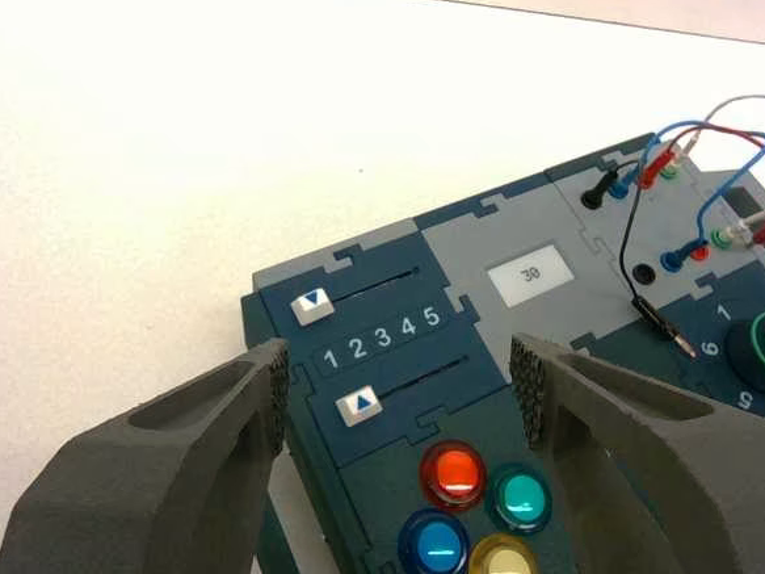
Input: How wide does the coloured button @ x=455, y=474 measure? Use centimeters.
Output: Maybe 3.1 cm.
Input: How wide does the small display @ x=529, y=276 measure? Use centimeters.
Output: Maybe 2.5 cm.
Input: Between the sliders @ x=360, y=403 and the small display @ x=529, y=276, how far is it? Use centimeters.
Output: They're about 12.7 cm apart.
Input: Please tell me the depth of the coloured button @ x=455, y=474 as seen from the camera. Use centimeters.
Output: Close to 26.1 cm.
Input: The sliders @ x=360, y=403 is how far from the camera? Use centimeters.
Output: That's 26.6 cm.
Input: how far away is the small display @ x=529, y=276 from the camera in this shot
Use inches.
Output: About 12.8 in.
